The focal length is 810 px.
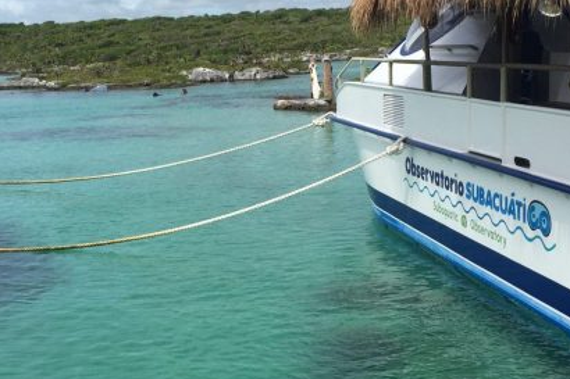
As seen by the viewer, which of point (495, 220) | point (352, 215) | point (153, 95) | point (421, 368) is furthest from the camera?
point (153, 95)

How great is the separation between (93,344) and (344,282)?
4048 millimetres

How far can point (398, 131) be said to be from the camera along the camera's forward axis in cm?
1391

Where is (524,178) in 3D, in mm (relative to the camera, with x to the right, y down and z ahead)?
(2847, -133, 9983)

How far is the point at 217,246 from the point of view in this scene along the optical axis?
15.0m

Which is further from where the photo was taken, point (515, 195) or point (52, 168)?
point (52, 168)

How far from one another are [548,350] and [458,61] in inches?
181

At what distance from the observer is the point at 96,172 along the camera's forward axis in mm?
25960

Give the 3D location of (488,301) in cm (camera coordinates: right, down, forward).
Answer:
(274, 153, 1128)

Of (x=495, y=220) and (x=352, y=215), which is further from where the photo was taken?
(x=352, y=215)

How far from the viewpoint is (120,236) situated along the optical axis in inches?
634

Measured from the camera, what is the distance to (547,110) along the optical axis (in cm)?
958

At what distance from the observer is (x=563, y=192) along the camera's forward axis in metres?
9.21

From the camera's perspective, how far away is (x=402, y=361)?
30.5ft

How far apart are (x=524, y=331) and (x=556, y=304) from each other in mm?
583

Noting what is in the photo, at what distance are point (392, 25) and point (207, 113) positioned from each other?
32.0 meters

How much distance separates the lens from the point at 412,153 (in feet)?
44.7

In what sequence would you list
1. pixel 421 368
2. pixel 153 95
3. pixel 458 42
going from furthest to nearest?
pixel 153 95, pixel 458 42, pixel 421 368

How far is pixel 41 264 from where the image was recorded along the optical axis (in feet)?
46.4

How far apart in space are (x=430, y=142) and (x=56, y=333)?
627cm

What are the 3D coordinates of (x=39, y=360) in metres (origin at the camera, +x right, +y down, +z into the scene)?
(-2.96, 2.06, 9.62)

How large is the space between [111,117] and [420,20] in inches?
1373
